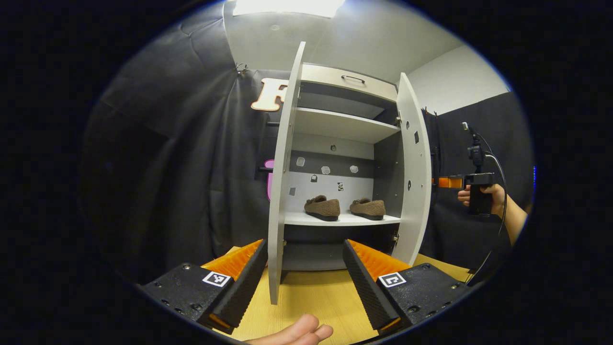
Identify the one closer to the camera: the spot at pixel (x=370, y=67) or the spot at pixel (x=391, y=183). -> The spot at pixel (x=391, y=183)
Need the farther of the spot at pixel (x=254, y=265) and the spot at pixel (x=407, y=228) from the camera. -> The spot at pixel (x=407, y=228)
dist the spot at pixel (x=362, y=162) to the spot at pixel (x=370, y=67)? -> 157.6 centimetres
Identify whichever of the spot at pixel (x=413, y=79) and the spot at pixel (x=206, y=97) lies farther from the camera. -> The spot at pixel (x=413, y=79)
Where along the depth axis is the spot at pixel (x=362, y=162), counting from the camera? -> 79.9 centimetres
